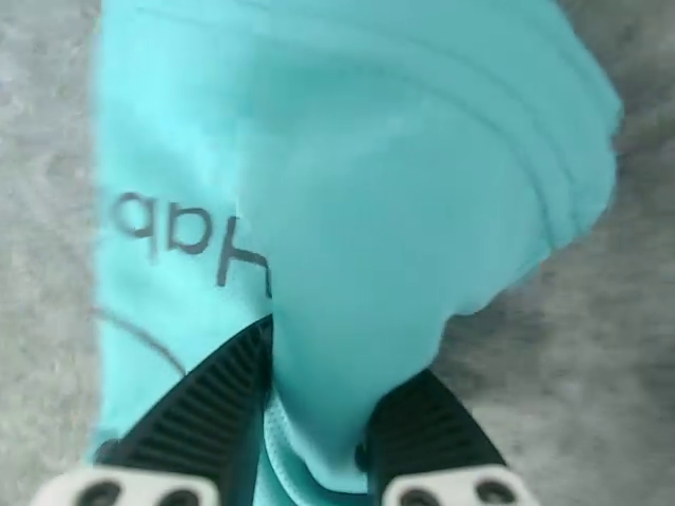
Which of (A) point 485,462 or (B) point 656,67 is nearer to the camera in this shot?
(A) point 485,462

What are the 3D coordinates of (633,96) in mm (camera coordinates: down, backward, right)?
(-42, -126, 75)

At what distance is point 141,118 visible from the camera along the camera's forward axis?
0.430ft

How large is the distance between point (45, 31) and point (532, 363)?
17.8cm

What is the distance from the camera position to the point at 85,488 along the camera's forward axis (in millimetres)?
70

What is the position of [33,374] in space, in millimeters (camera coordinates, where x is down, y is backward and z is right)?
(45, -179, -118)

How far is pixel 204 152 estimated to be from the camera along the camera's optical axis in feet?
0.429

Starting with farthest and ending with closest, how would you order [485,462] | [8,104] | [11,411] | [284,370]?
1. [11,411]
2. [8,104]
3. [284,370]
4. [485,462]

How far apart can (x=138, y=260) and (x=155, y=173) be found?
0.029m

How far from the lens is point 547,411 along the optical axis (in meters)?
0.167

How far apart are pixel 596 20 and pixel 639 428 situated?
0.442 feet

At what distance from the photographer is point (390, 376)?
0.109 meters

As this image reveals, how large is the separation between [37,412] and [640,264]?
22.1 cm

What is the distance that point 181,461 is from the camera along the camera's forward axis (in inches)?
3.17

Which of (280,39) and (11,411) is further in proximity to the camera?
(11,411)

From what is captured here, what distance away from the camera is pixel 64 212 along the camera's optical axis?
15.3 centimetres

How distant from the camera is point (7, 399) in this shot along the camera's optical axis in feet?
0.604

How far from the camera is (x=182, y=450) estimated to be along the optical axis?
83mm

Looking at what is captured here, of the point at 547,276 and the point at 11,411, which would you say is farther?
the point at 11,411

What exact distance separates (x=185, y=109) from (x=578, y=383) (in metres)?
0.151

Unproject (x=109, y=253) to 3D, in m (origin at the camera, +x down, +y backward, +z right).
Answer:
(0.000, -0.149, -0.075)

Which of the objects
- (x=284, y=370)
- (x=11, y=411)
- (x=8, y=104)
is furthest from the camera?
(x=11, y=411)

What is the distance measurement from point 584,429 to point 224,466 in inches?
5.47
